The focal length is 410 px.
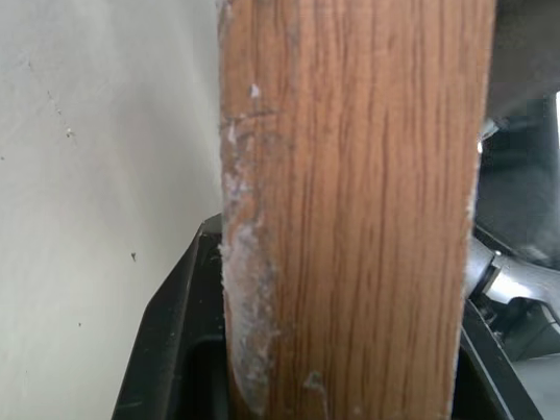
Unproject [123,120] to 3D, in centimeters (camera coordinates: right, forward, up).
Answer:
(-8.0, 20.6, 4.6)

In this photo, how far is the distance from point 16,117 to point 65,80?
0.034 meters

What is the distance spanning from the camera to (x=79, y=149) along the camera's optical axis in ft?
0.566

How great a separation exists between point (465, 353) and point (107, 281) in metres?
0.156

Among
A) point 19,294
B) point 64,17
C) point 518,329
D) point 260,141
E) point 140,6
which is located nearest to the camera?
point 260,141

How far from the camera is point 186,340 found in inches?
2.43

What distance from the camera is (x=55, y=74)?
16.2cm

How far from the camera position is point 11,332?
0.130 metres

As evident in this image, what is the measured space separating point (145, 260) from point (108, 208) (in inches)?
1.45

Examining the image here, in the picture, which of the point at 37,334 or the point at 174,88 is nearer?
the point at 37,334

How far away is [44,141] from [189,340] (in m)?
0.129

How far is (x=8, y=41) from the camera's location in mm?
140

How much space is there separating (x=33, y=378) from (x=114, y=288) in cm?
5.4

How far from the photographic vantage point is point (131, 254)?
0.662ft

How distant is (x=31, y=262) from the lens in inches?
5.56

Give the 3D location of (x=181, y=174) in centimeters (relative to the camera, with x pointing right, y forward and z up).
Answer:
(-6.3, 26.1, 2.3)

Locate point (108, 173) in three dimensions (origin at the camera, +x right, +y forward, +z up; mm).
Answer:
(-81, 190, 17)

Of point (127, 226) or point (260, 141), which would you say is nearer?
point (260, 141)

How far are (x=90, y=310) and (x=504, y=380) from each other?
0.154 m

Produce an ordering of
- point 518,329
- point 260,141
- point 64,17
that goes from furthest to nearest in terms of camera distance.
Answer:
point 518,329
point 64,17
point 260,141

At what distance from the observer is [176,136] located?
26.1 centimetres

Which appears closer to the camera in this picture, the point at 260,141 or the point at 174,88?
the point at 260,141

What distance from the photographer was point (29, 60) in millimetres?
149
